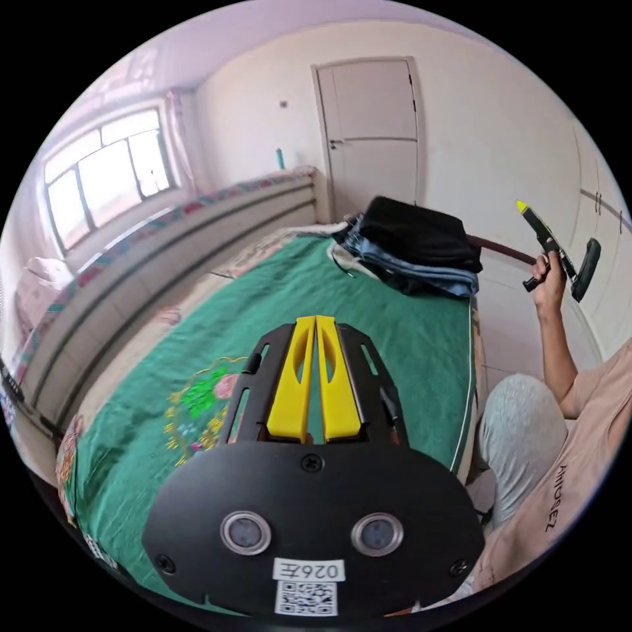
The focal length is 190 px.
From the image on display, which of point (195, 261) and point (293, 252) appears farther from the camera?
point (195, 261)

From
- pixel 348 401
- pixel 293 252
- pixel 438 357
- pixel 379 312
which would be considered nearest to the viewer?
pixel 348 401

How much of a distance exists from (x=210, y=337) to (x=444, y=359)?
0.714 m

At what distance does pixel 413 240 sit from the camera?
22.98 inches

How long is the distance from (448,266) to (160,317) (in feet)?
4.152

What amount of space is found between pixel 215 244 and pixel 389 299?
1.650 meters

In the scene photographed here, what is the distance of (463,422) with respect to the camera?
0.973 ft

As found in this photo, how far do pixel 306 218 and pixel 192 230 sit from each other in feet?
6.201

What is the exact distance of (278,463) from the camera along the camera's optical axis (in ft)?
0.150

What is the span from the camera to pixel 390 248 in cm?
61.5

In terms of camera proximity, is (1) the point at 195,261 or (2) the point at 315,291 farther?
(1) the point at 195,261

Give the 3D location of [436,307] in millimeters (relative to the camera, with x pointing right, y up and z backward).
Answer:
(398, 50, -549)

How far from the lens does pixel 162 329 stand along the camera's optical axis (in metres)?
0.651

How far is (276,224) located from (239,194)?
689 millimetres

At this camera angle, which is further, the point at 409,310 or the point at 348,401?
the point at 409,310

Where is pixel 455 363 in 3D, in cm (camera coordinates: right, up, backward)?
(35.8, -10.8, -39.7)

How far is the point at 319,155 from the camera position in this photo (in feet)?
6.922

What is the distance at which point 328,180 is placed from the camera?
2.346 metres

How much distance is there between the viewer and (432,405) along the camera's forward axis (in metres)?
0.342

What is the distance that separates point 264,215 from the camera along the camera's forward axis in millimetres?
1924

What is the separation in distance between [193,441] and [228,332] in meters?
0.355

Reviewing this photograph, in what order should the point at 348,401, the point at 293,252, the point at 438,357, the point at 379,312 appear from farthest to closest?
the point at 293,252
the point at 379,312
the point at 438,357
the point at 348,401

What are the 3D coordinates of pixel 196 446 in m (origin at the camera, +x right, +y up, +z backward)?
(-0.289, -0.296, -0.323)
